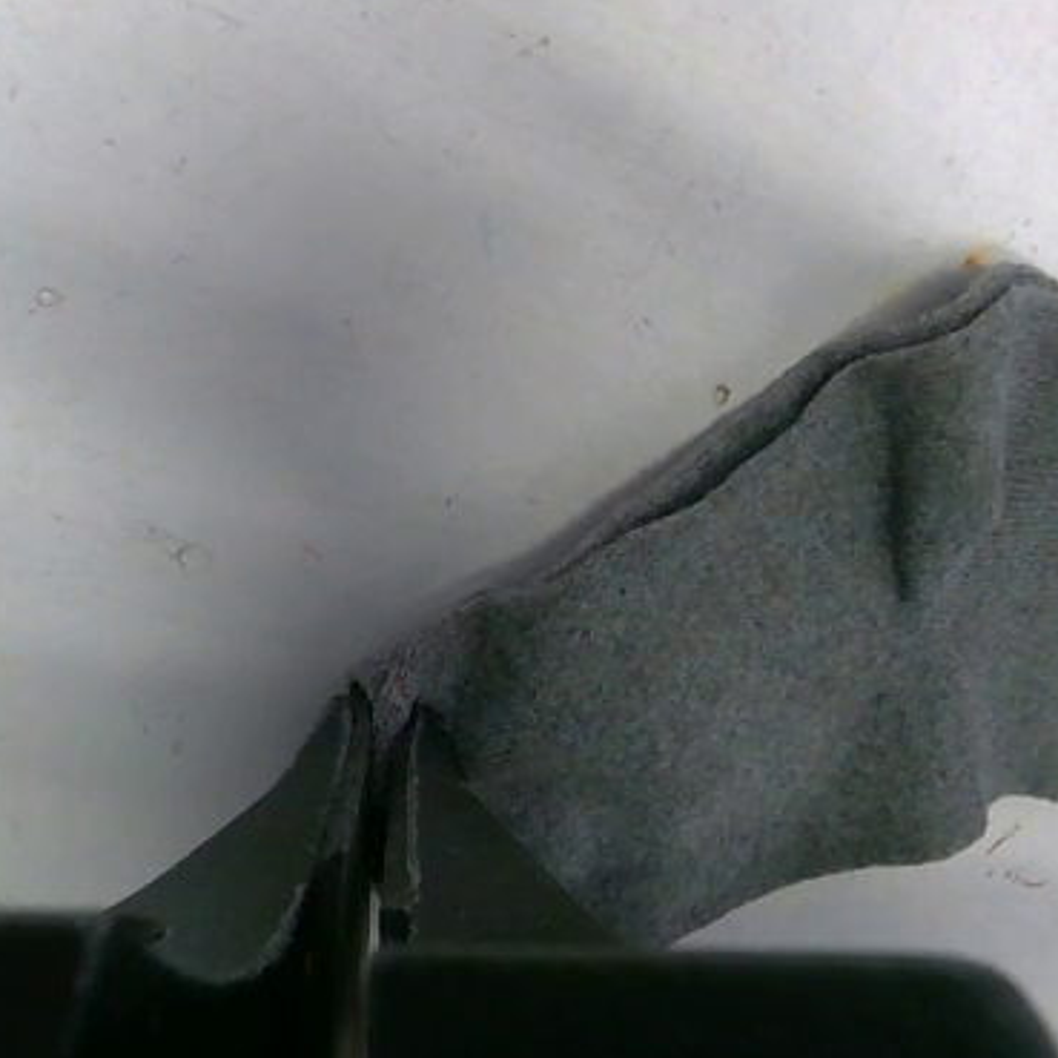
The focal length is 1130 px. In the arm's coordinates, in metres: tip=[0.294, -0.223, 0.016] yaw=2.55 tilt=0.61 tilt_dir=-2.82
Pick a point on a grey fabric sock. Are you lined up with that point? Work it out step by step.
Grey fabric sock: pixel (1025, 543)
Spot straight below the gripper: (373, 699)
Gap right in the image: about 0.107 m
Gap up in the image: about 0.011 m
Image right, in the arm's axes = (cos(yaw), sin(yaw)) = (cos(2.55), sin(2.55)) = (-0.830, 0.558)
Image up, in the arm's axes = (-sin(yaw), cos(yaw)) = (-0.558, -0.830)
Move = gap right * image right + gap up * image up = 0.107 * (-0.830, 0.558) + 0.011 * (-0.558, -0.830) = (-0.095, 0.051) m
New position = tip + move = (0.294, -0.223) + (-0.095, 0.051) = (0.199, -0.172) m
Distance to move = sqrt((-0.095)^2 + 0.051^2) = 0.108 m
Lined up (within 0.02 m)? 0.108 >= 0.02, so no
